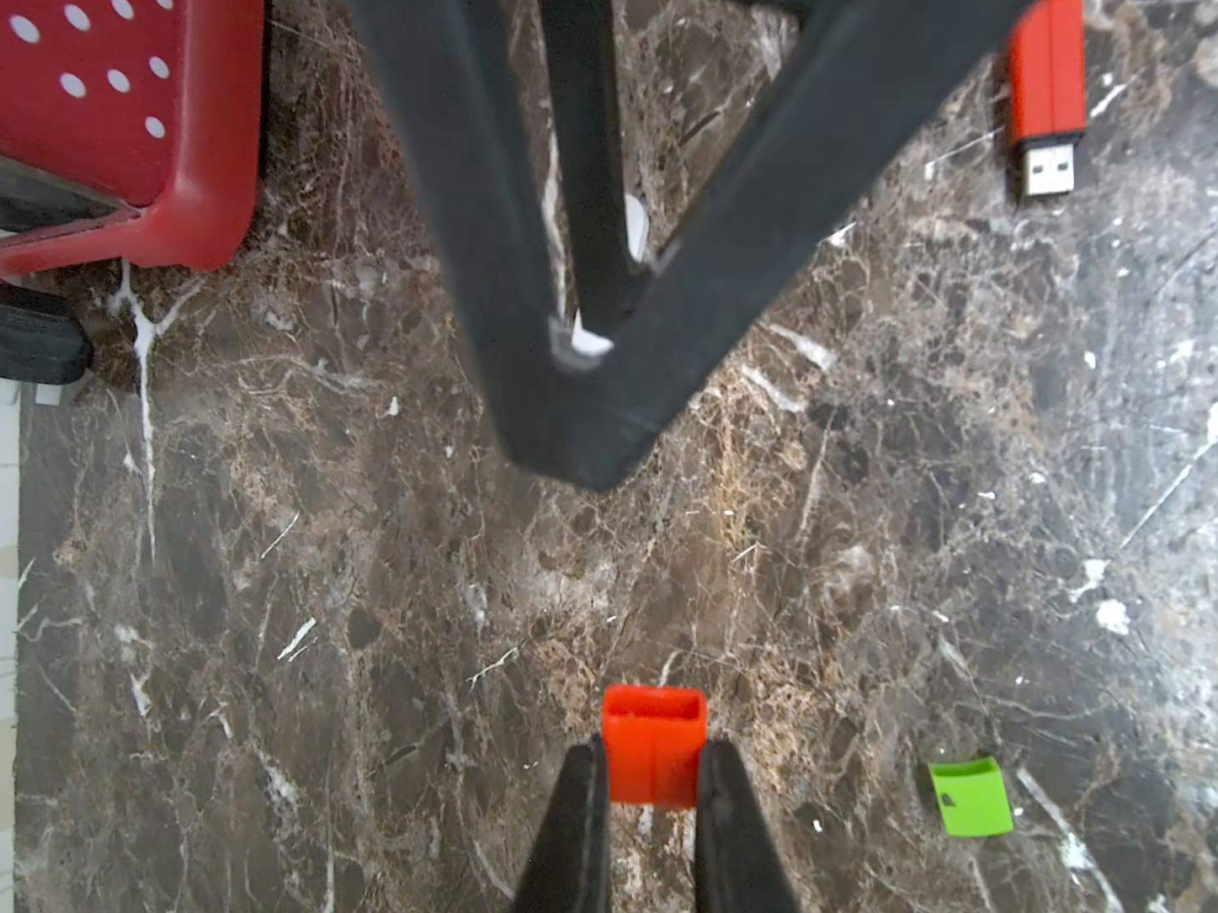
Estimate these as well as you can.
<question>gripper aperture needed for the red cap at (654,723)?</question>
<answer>Roughly 1.6 cm.</answer>
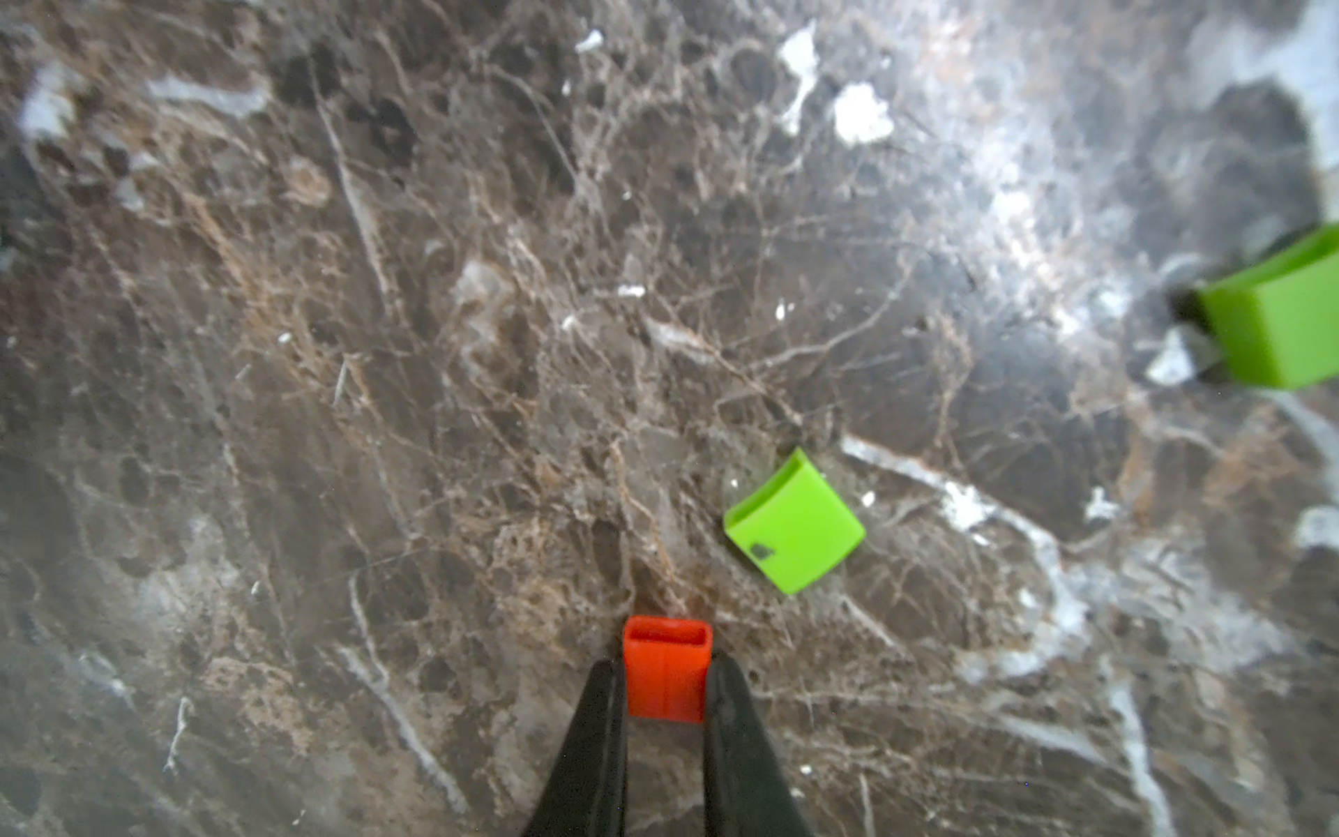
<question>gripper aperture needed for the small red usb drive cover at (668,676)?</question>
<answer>Roughly 1.6 cm.</answer>
